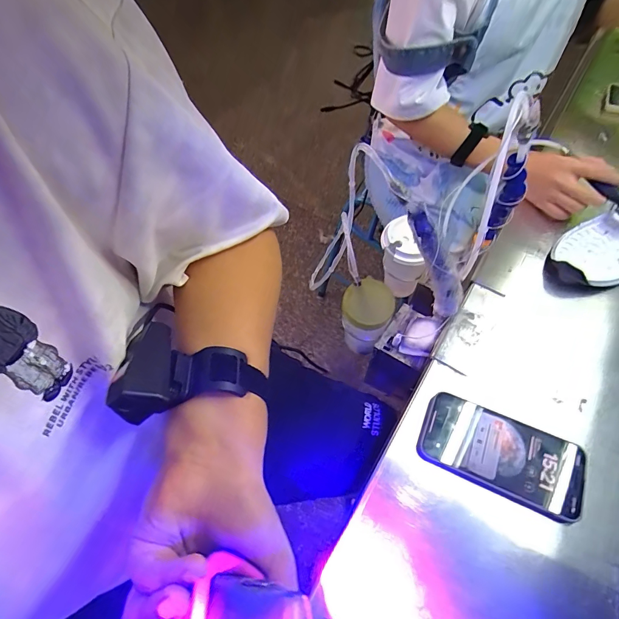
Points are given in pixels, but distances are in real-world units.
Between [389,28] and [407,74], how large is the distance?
17.5cm

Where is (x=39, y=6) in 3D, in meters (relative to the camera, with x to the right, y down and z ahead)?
(-0.103, -0.116, 0.142)

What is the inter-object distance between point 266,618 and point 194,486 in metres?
0.09

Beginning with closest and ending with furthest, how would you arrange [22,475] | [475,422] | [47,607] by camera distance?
[22,475], [47,607], [475,422]

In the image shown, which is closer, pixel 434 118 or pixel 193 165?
pixel 193 165

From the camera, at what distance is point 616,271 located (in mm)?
524

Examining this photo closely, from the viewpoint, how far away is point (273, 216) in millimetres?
323

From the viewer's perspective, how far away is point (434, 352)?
1.536 ft

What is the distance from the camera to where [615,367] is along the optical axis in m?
0.46

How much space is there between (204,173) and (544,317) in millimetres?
480

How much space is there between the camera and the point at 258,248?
0.33 m

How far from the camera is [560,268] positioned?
517mm

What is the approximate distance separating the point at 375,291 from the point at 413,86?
0.32 meters

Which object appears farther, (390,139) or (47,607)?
(390,139)

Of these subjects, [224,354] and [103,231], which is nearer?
[103,231]

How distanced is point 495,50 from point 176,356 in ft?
2.18

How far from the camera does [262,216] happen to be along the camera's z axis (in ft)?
1.02

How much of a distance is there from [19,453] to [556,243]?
64.3 cm

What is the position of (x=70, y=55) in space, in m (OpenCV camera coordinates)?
(-0.099, -0.106, 0.154)

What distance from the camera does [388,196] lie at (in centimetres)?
80.4

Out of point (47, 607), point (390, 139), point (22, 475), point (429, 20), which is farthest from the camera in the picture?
point (390, 139)

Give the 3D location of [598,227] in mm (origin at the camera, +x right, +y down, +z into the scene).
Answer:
(432, -122, 557)

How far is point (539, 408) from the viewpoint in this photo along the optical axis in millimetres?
428
